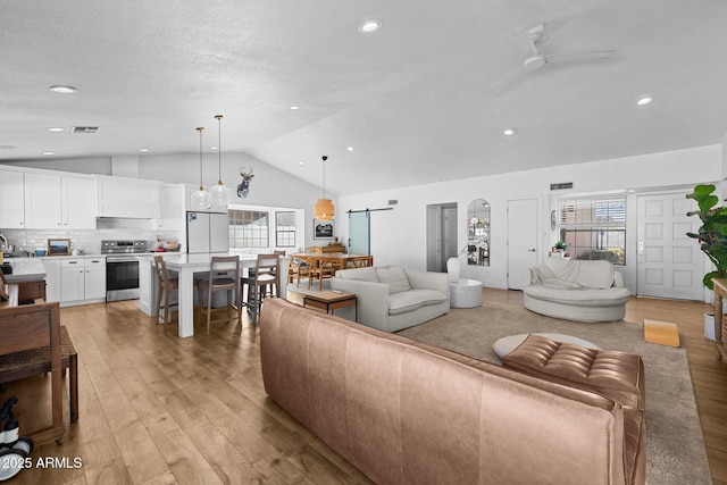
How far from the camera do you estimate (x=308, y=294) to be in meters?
3.97

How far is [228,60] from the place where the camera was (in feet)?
9.22

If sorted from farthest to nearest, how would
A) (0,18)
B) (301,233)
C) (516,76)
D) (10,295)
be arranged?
(301,233) → (516,76) → (10,295) → (0,18)

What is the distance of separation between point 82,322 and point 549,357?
5.68m

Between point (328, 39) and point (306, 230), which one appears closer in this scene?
point (328, 39)

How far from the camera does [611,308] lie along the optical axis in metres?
4.54

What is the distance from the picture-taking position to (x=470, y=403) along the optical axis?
3.84 feet

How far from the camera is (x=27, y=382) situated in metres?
2.77

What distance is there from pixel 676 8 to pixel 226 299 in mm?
6272

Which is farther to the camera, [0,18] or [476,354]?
[476,354]

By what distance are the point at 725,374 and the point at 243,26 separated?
15.7ft

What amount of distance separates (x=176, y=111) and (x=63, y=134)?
1.63 meters

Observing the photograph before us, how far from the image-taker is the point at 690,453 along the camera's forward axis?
189cm

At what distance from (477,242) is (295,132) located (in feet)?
15.7

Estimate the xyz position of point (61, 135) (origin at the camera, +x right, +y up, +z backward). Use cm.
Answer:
(-390, 138, -438)

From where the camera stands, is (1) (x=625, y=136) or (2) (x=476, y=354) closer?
(2) (x=476, y=354)

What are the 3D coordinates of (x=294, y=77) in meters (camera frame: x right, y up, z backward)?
(-0.69, 1.66, -3.42)

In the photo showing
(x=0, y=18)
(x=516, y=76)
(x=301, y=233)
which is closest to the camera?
(x=0, y=18)

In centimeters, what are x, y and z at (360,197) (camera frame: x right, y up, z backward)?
(-9, 140, -1045)

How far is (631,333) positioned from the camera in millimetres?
4090

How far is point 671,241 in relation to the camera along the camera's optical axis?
6023 mm

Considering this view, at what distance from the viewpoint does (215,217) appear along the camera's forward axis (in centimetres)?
738

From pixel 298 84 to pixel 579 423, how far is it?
3.70 m
